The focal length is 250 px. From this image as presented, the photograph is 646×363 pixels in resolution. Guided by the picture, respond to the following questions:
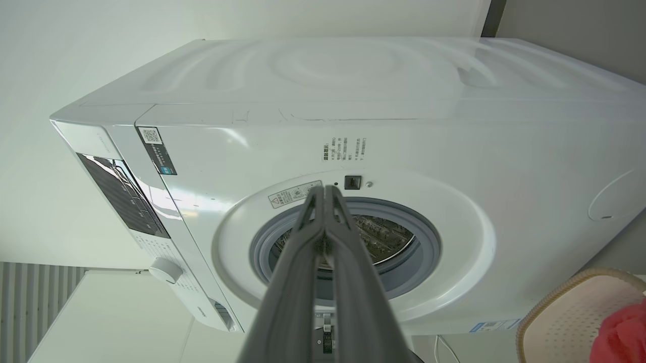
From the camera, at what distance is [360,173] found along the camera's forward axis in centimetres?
32.9

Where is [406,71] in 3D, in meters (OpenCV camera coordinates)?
(0.138, -0.174, 0.402)

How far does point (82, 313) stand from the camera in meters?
1.174

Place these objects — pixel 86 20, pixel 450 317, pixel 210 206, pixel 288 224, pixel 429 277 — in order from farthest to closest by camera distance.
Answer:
pixel 86 20 > pixel 450 317 > pixel 429 277 > pixel 288 224 > pixel 210 206

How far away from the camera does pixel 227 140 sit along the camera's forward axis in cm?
27.7

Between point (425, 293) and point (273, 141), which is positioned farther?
point (425, 293)

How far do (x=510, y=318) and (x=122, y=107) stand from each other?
0.889 metres

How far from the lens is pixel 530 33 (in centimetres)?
60.5

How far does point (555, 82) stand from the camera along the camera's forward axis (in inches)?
13.98

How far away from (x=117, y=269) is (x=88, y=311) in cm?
23.1

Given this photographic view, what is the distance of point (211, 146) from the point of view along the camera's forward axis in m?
0.282

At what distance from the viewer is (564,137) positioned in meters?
0.274

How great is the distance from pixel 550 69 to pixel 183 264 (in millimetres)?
732

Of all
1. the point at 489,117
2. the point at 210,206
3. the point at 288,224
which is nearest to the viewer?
the point at 489,117

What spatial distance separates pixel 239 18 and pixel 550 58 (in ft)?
2.471

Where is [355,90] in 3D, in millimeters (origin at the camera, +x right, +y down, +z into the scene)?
(46, -116, 330)

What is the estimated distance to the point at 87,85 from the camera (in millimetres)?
763

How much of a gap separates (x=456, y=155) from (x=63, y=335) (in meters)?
1.752

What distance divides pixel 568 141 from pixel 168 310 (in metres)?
1.521

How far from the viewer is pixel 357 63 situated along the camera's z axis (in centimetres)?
44.3

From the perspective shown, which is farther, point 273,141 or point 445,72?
point 445,72

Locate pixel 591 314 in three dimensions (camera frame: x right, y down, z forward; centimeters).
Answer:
(47.2, 23.9, 40.0)
